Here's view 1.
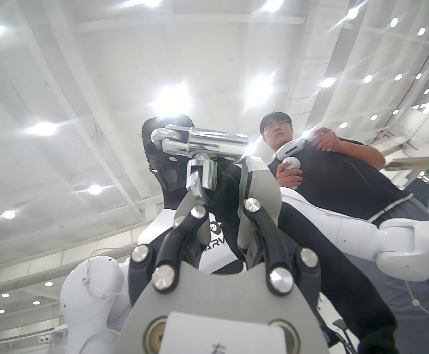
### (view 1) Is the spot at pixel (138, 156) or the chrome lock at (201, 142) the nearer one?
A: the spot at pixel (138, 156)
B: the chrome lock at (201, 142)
B: the chrome lock at (201, 142)

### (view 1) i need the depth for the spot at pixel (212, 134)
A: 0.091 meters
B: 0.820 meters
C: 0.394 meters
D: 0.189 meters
A: 0.091 meters

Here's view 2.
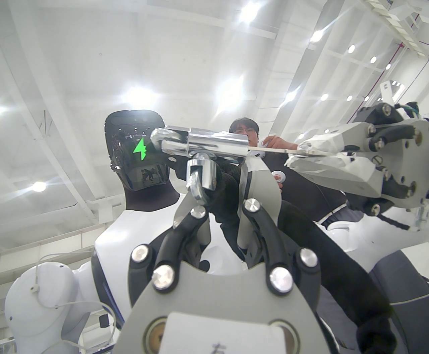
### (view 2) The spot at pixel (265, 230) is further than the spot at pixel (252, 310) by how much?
0.024 meters

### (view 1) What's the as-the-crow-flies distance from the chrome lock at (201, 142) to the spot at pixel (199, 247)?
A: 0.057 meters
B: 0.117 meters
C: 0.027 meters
A: 0.057 meters

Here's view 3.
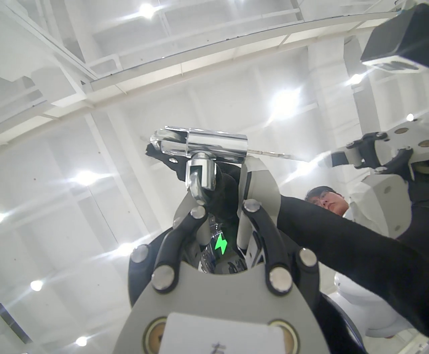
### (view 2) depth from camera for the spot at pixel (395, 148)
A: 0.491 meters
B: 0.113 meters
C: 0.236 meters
B: 0.113 meters

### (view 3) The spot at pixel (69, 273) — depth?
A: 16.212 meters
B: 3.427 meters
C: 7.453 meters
B: 3.427 meters

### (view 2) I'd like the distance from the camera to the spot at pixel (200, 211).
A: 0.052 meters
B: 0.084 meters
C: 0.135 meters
B: 0.084 meters

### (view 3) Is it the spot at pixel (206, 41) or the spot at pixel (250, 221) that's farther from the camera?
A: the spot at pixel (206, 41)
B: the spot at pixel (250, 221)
A: the spot at pixel (206, 41)

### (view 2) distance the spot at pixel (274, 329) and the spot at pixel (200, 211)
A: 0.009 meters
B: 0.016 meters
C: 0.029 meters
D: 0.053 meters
D: 0.053 meters

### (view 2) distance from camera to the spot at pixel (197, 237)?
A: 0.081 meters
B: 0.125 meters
A: 0.081 meters

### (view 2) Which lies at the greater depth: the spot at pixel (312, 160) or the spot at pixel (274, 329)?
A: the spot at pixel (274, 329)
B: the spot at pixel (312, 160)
B: the spot at pixel (312, 160)

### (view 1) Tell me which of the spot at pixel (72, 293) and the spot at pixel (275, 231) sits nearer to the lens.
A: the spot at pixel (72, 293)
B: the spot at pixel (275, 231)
B: the spot at pixel (275, 231)

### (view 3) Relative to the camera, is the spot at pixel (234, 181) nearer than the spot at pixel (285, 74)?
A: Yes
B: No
A: Yes

